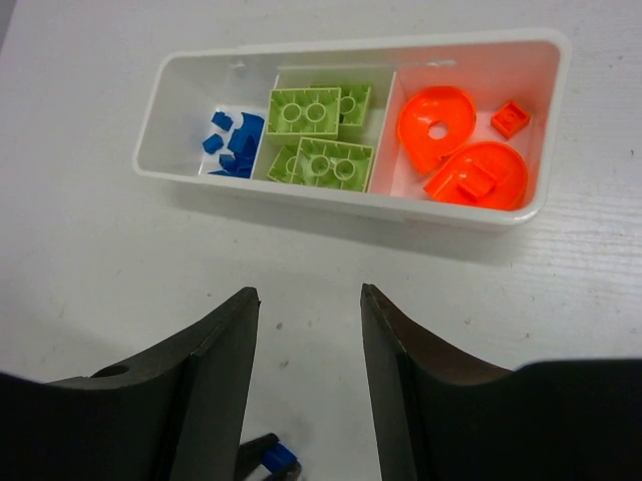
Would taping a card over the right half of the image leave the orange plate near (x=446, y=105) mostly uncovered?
no
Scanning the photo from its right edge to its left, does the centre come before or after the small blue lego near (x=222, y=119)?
before
